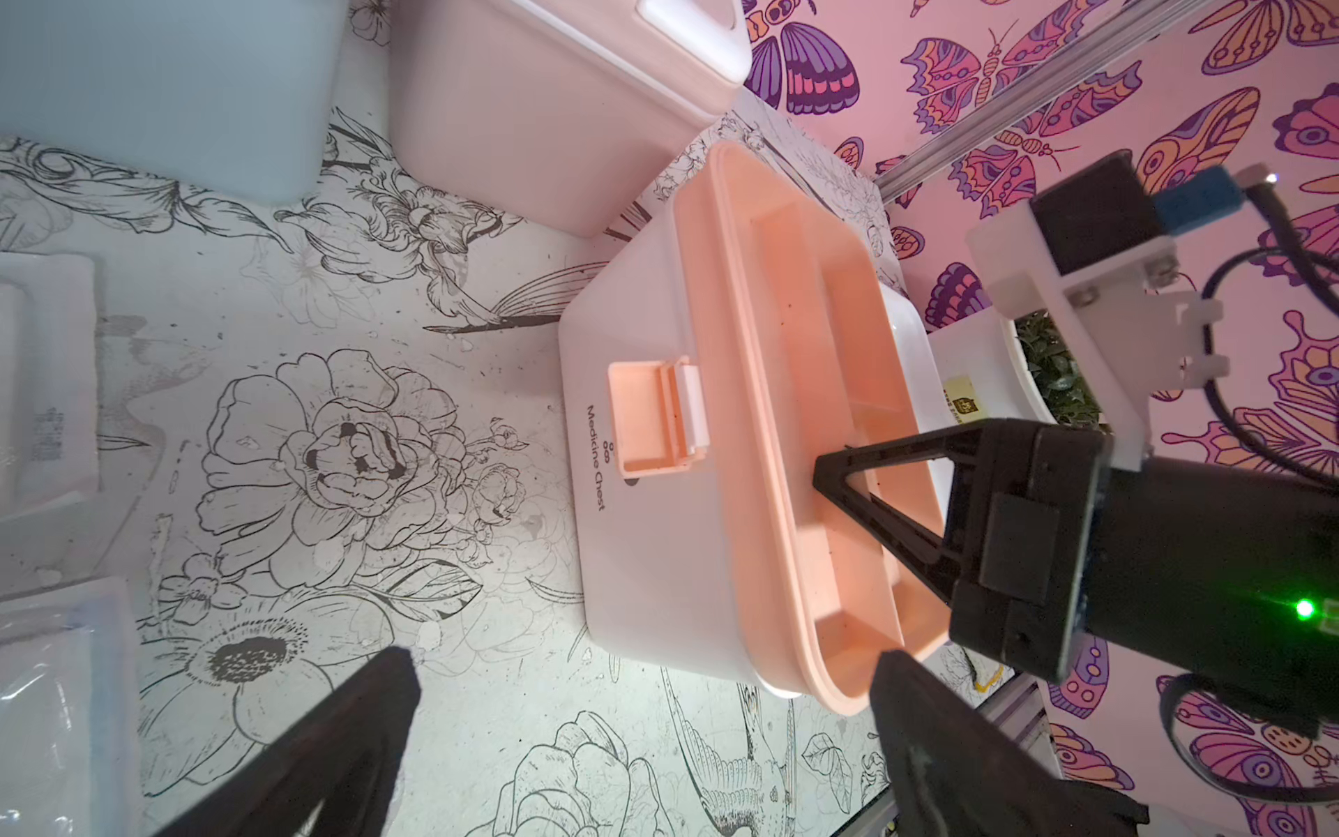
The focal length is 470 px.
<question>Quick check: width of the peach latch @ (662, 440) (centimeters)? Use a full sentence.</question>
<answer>The true width of the peach latch @ (662, 440) is 3.7 cm.</answer>
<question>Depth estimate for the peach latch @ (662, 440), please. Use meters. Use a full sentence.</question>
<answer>In this image, the depth of the peach latch @ (662, 440) is roughly 0.184 m.</answer>
